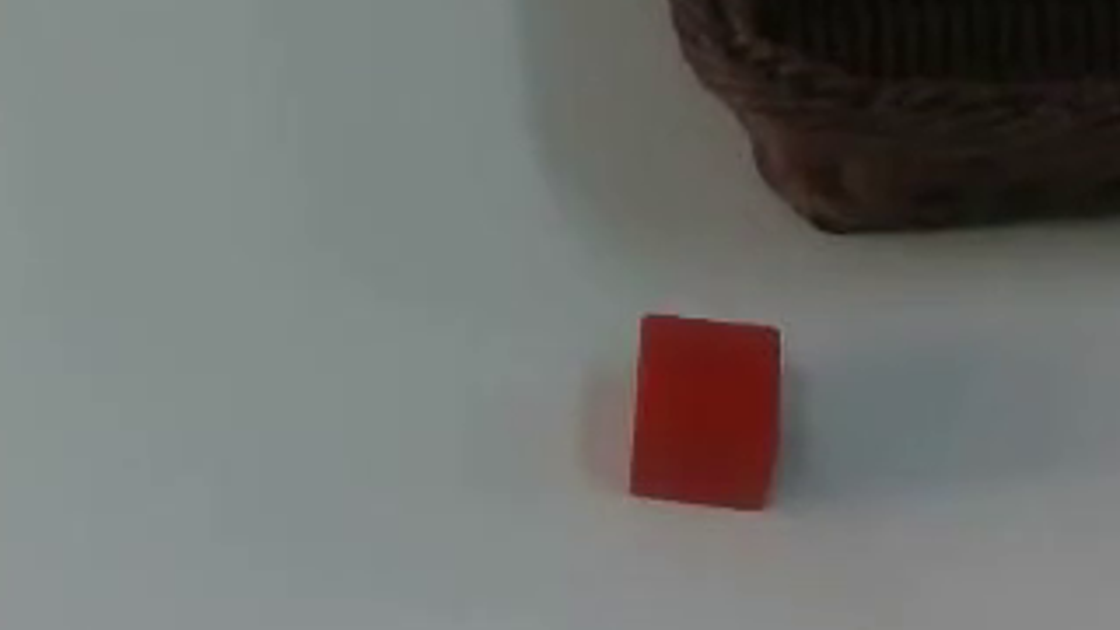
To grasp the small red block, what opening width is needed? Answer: Approximately 0.028 m.
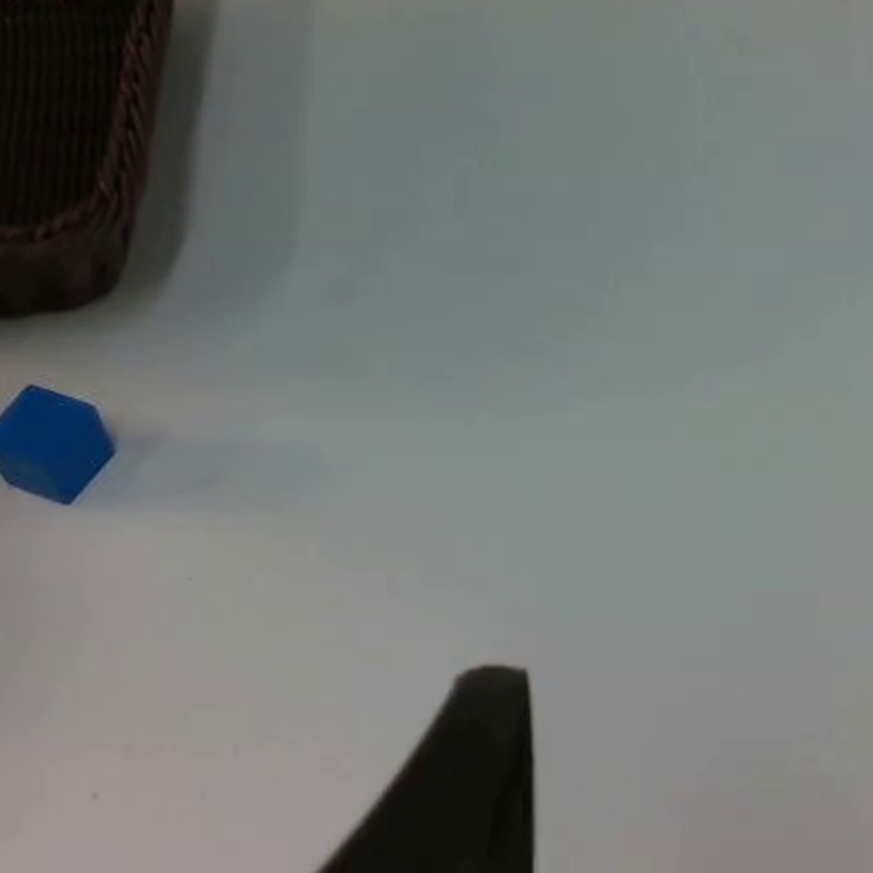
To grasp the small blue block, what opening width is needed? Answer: Approximately 0.038 m.
